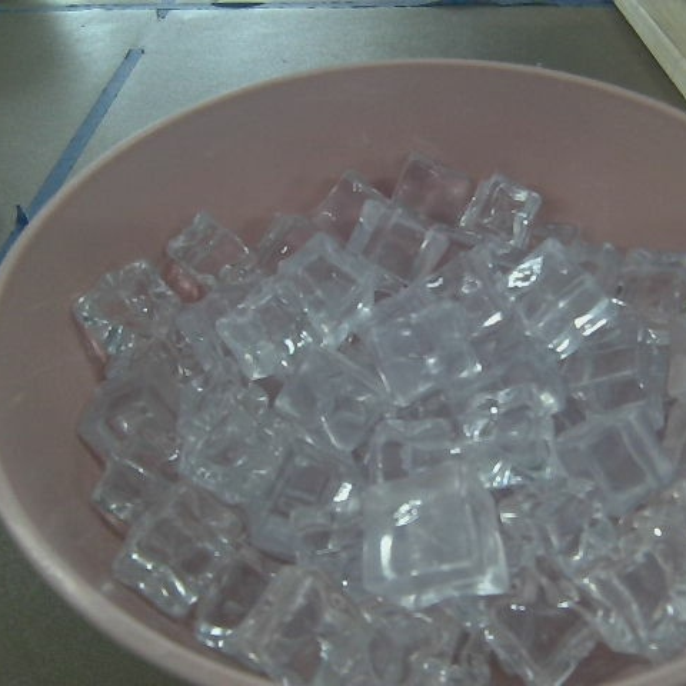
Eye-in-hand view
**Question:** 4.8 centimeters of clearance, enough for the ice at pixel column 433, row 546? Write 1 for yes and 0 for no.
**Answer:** 1

